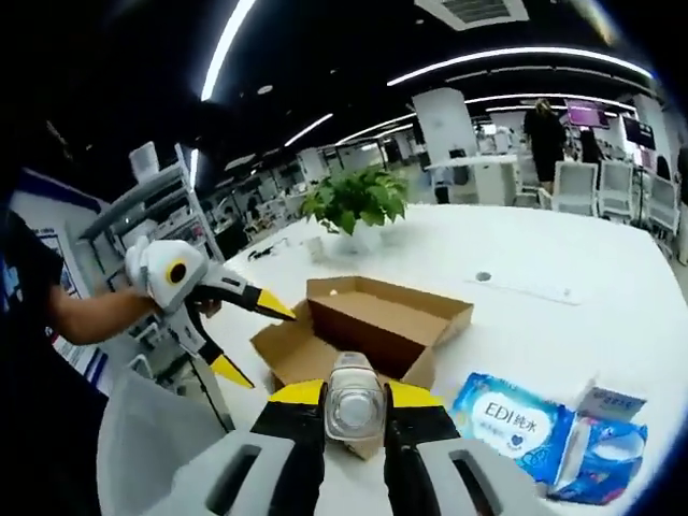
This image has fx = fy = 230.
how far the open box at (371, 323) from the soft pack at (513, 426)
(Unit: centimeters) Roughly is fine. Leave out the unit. 25
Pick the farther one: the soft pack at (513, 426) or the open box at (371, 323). open box
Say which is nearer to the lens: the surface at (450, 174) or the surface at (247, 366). surface at (247, 366)
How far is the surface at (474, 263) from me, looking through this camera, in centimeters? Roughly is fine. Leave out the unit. 54
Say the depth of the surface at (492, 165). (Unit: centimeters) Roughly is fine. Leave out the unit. 232
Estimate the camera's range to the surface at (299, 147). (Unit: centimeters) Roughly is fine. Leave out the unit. 554
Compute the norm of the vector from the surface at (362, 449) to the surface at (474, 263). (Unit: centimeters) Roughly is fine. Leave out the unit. 51
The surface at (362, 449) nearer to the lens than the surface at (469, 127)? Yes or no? Yes.
